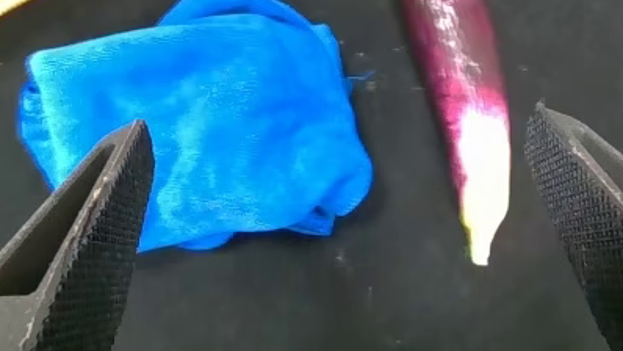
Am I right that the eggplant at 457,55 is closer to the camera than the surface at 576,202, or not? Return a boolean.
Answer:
false
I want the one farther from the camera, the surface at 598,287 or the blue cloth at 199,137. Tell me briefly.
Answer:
The blue cloth at 199,137.
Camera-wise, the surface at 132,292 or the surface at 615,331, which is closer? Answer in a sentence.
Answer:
The surface at 615,331 is nearer.
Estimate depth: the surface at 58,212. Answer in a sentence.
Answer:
I'd say 9 centimeters.
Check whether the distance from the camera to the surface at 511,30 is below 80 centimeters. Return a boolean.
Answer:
true
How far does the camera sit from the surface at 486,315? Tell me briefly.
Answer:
Maybe 28 centimeters.
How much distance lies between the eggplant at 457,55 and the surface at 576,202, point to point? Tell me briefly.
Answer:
About 18 centimeters.
